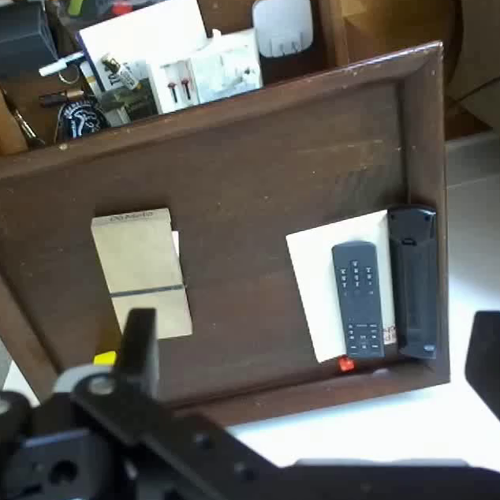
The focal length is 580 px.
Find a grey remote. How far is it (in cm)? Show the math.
Position in the image: (356, 258)
Opposite edges: (339, 302), (380, 297)
Apparent span = √((380 − 339)² + (302 − 297)²) = 41 px
Physical span ≈ 4.4 cm
Distance from the camera = focal length × physical span ÷ apparent span = 580 × 4.4 ÷ 41 = 62.2 cm
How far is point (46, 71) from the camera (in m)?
0.618
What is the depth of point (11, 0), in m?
0.577
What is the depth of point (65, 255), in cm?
63.3
